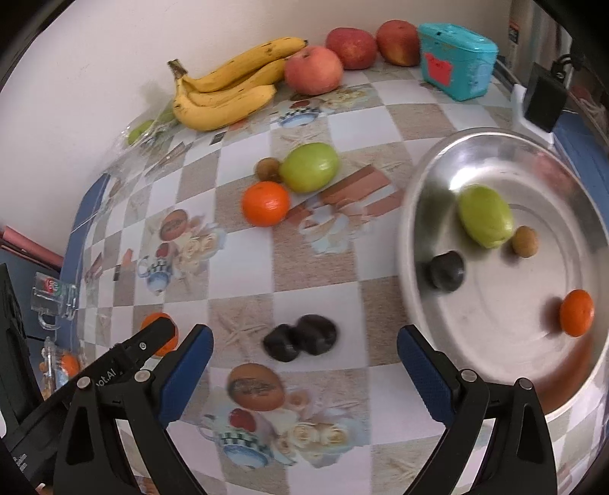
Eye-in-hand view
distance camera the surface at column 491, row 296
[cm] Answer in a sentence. Seen from the camera, the surface at column 491, row 296 lies at a depth of 12.7 centimeters.
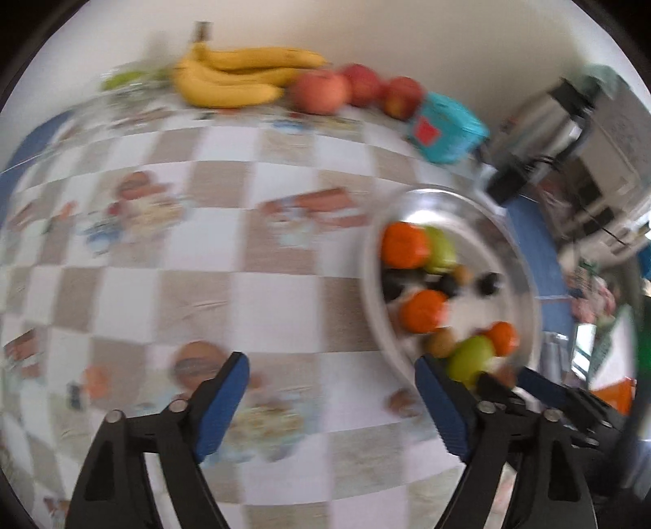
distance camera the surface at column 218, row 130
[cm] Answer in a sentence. Seen from the camera, the surface at column 218, row 130 lies at a depth of 22.8 centimeters.
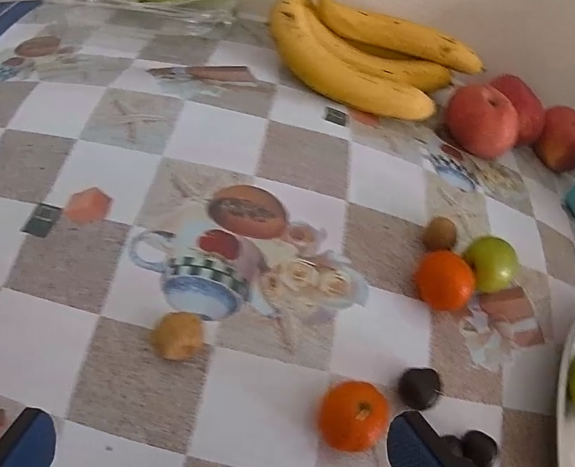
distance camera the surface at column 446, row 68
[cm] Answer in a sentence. Seen from the camera, the surface at column 446, row 68 lies at a depth of 36.8 centimeters.
